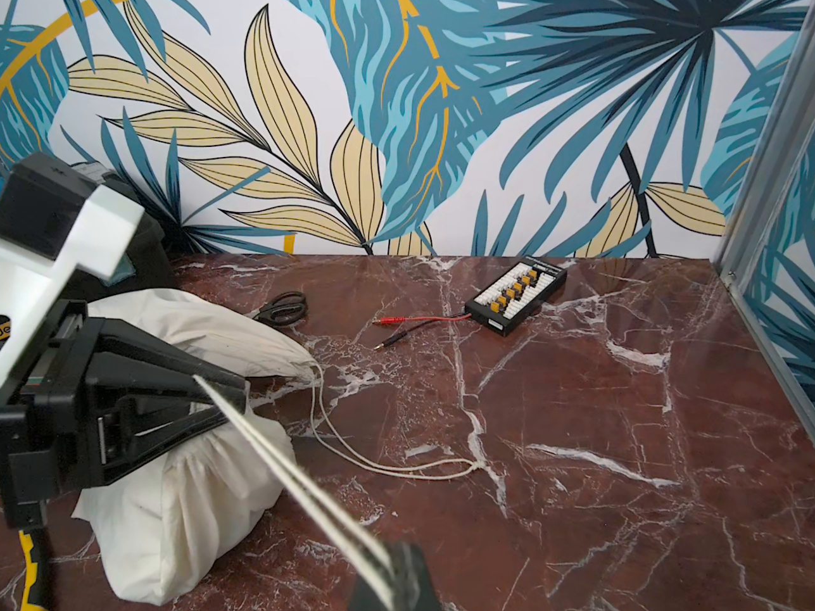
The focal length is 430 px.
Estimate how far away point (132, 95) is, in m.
0.66
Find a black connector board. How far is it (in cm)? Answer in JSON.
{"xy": [509, 300], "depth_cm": 57.3}
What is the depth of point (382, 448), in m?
0.45
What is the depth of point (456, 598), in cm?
34.3
